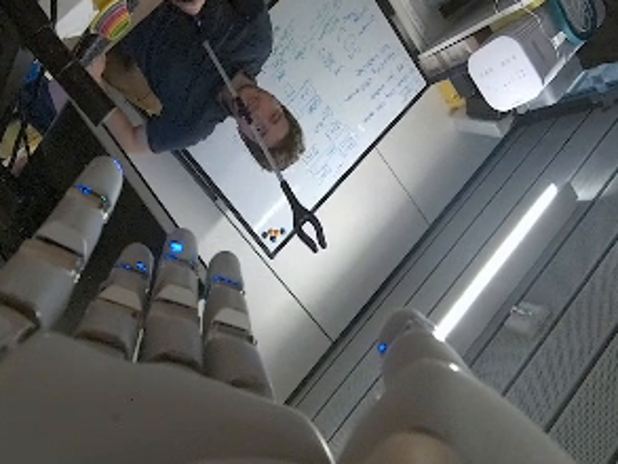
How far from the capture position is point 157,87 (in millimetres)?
1463

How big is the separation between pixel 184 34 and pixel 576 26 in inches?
67.43

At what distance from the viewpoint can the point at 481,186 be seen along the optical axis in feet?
9.08

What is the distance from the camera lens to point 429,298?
7.634ft

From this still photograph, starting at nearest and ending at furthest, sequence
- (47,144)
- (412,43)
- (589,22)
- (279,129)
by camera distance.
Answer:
(47,144) → (279,129) → (589,22) → (412,43)

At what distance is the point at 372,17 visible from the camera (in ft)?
7.57

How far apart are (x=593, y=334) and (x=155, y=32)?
1.67m

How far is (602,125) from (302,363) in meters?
1.86

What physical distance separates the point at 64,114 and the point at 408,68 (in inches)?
77.76

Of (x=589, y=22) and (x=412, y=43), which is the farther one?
(x=412, y=43)

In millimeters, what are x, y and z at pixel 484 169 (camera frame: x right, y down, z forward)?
(1016, -330, 2891)

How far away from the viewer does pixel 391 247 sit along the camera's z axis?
2.67 metres

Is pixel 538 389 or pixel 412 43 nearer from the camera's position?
pixel 538 389

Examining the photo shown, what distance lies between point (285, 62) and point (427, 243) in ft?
3.98

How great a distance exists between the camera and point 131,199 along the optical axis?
741mm

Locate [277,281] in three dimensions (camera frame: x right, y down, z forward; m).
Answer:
(-0.175, 0.242, 2.398)

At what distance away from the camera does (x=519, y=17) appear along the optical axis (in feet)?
6.83

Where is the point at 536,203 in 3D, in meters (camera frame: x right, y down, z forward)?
(0.962, -0.105, 2.113)

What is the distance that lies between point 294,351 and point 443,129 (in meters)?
1.44

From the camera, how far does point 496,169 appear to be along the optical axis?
110.65 inches

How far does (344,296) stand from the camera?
2.56m

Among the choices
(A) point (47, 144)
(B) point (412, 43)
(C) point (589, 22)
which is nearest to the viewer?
(A) point (47, 144)

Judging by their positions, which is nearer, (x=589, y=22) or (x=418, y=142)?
(x=589, y=22)
